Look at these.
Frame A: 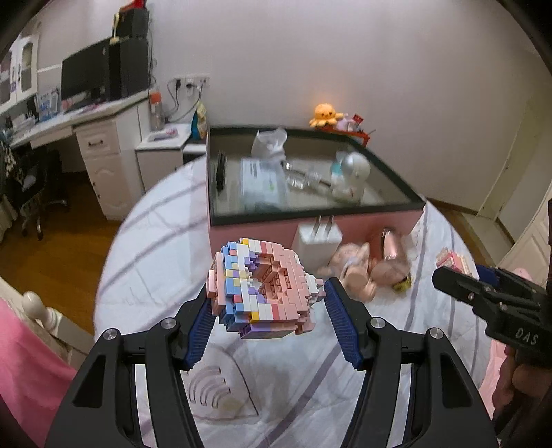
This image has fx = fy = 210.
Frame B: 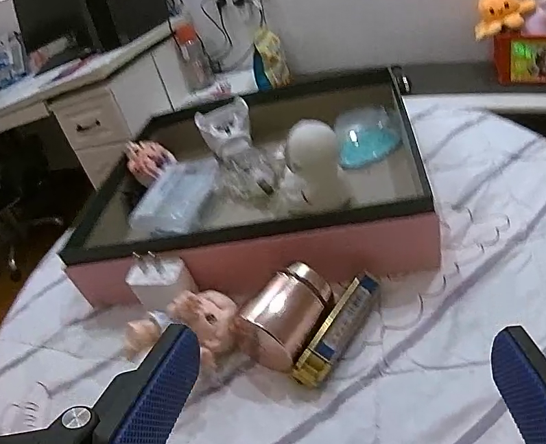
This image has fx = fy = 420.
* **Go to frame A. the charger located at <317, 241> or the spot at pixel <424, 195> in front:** the charger located at <317, 241>
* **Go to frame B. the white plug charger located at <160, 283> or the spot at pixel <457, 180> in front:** the white plug charger located at <160, 283>
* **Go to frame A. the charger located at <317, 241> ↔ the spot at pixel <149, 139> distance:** 1.252 meters
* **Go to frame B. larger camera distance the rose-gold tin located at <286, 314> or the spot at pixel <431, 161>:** the spot at pixel <431, 161>
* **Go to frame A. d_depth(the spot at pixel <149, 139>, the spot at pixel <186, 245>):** 0.823 meters
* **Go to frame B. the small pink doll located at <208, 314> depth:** 0.251 meters
